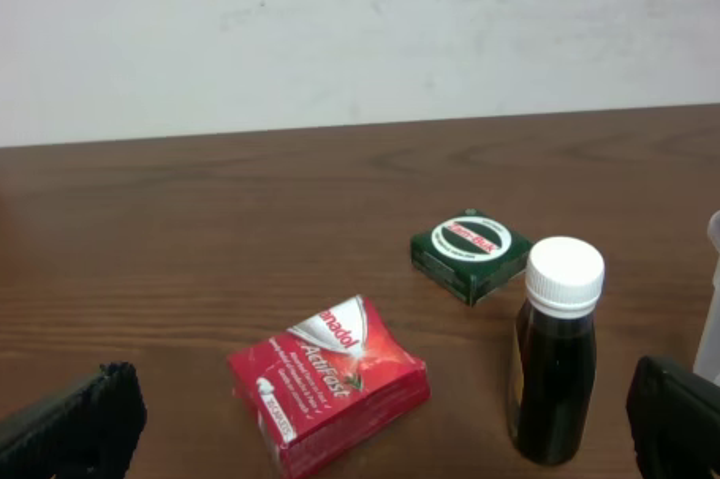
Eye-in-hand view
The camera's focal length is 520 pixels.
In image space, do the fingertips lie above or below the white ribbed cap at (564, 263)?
Below.
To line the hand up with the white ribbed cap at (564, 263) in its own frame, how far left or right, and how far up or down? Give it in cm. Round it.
Right by 8 centimeters, down by 4 centimeters.
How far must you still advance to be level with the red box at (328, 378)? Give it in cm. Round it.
13 centimeters.
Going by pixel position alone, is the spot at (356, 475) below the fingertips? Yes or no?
Yes.
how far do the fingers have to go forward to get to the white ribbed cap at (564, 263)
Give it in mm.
105 millimeters.
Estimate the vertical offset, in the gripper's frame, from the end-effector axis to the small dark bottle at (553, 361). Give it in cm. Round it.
Down by 8 centimeters.
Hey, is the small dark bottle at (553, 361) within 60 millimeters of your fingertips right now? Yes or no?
No.
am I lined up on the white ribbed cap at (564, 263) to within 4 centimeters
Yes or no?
No.
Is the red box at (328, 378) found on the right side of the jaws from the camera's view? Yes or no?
No.
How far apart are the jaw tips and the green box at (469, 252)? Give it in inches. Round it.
11 inches.
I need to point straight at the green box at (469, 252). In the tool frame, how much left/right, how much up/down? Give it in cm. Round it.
Right by 7 centimeters, down by 12 centimeters.
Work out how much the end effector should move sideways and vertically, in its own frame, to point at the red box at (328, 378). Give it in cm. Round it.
Left by 2 centimeters, down by 12 centimeters.
